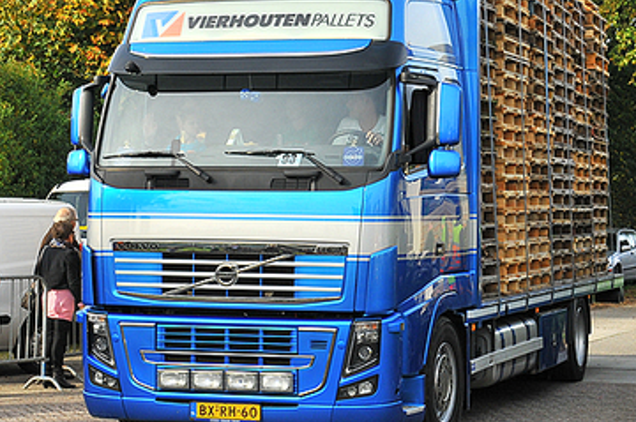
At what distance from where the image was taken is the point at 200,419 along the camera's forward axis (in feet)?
30.0

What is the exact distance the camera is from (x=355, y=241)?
28.7 feet

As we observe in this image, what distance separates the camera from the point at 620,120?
37630 mm

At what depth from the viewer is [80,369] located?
15.3 m

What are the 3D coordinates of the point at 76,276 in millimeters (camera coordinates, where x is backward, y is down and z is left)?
(-13496, 687, 2537)

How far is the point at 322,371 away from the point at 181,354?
1034 millimetres

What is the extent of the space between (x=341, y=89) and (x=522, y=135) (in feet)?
10.5

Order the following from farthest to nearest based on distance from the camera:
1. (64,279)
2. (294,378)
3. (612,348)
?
(612,348), (64,279), (294,378)

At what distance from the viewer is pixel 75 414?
452 inches

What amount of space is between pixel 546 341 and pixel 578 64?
11.3 ft

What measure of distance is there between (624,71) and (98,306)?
28723 millimetres

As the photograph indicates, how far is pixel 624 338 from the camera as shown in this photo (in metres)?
20.3

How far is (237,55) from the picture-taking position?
9.19 metres

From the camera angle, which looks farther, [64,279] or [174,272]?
[64,279]

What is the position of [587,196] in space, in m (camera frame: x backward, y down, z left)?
(-14.48, -0.16, -3.03)

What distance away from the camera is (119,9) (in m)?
23.8

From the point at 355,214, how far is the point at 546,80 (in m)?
4.79

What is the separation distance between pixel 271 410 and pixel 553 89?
5.69 meters

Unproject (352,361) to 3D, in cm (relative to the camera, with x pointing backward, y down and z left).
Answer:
(-889, 104, -24)

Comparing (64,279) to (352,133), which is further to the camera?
(64,279)

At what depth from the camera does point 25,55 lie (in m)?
24.6

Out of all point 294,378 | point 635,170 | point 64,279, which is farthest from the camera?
point 635,170

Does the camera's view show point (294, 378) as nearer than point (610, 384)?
Yes
